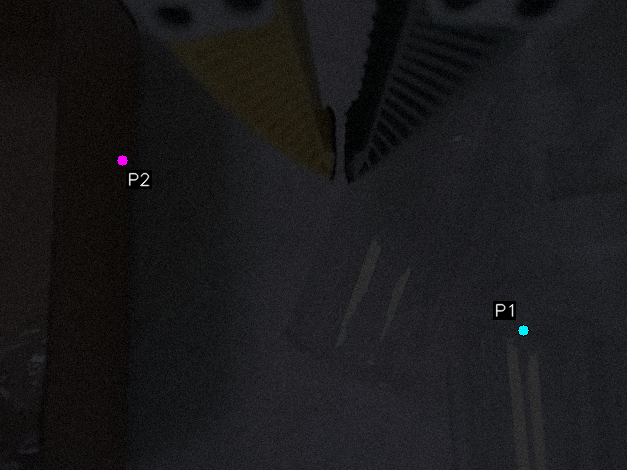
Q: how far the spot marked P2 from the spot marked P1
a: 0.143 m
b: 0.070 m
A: a
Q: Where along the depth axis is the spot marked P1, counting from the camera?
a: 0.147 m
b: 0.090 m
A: a
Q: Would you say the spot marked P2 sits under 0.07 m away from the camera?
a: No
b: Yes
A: a
